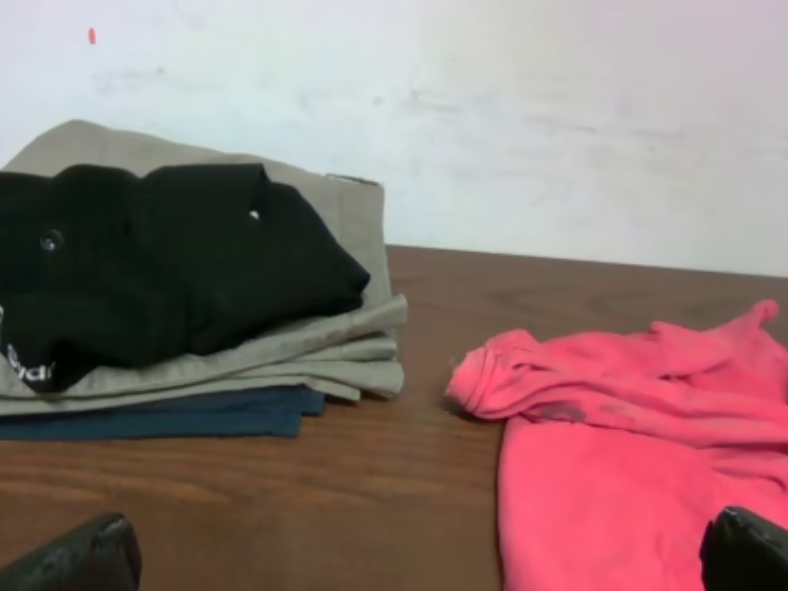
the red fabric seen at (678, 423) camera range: 0.400 m
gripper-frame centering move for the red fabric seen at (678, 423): right: 0.172 m / down: 0.159 m
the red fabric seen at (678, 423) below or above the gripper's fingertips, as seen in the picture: above
